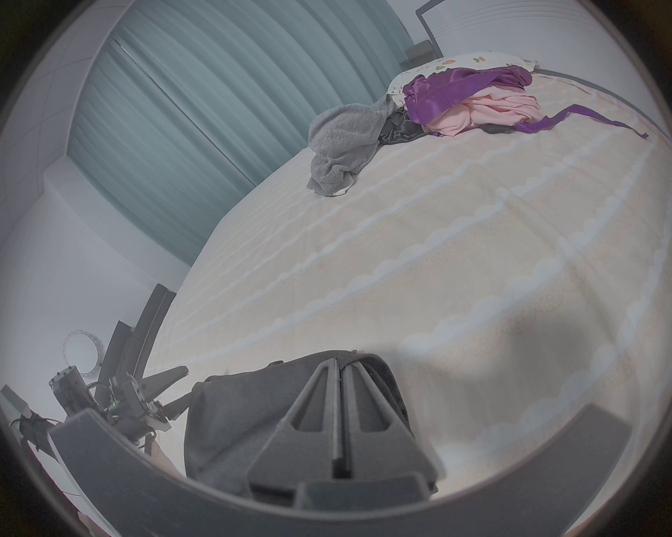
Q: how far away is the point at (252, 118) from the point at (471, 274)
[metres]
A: 1.653
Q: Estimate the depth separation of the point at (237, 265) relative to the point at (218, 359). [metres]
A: 0.170
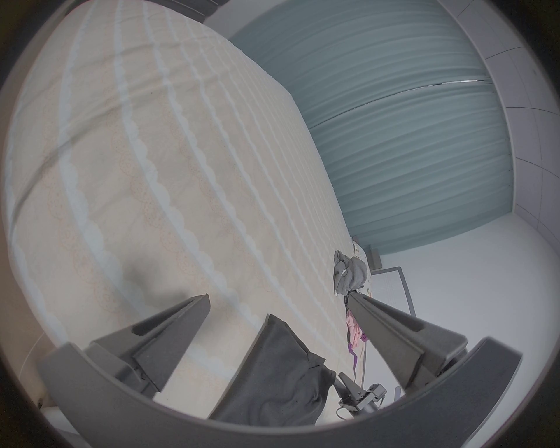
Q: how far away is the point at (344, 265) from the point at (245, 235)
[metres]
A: 0.546
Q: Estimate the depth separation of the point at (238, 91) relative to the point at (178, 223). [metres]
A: 0.165
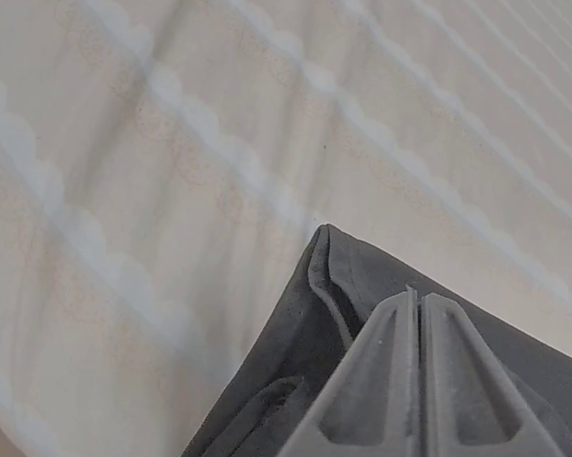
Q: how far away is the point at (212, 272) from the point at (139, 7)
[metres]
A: 0.151
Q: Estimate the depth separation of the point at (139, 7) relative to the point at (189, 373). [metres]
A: 0.030
